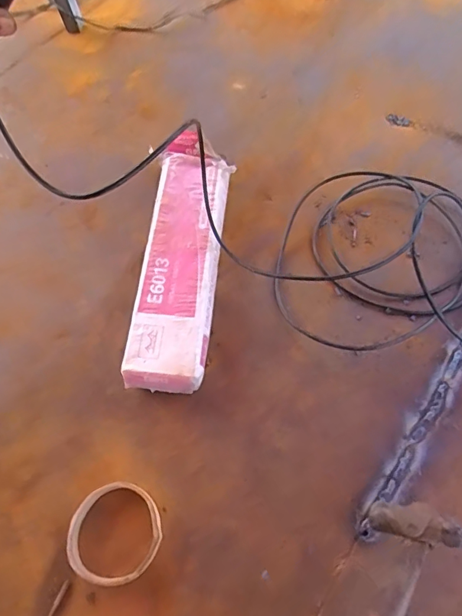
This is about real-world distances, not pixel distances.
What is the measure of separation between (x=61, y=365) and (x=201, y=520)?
0.231 meters

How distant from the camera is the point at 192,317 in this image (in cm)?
51.9

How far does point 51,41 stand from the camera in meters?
0.764

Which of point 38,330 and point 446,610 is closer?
point 446,610

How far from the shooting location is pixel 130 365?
1.609 ft

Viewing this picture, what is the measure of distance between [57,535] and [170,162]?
456 mm

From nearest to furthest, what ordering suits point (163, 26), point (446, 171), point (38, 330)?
point (38, 330) → point (446, 171) → point (163, 26)

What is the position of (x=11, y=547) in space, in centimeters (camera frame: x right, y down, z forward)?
(-21.6, 23.5, 45.5)

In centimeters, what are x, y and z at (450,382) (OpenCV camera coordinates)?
(24.5, 8.4, 51.8)

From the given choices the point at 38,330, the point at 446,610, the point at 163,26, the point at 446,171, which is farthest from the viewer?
the point at 163,26

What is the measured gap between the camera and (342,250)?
606 mm

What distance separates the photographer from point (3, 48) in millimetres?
738

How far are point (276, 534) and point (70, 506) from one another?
0.210m

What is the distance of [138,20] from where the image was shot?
78.2 cm

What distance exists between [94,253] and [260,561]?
15.86 inches

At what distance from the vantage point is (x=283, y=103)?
2.357 feet

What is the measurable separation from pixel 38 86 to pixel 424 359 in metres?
0.693

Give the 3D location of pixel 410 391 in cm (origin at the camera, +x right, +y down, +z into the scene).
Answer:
(19.9, 9.2, 51.4)

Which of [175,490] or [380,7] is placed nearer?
[175,490]

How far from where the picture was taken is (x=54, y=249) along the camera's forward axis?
59.8cm

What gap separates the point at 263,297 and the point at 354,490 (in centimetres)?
23.3

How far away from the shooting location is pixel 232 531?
18.14 inches

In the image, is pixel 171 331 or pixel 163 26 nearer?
pixel 171 331
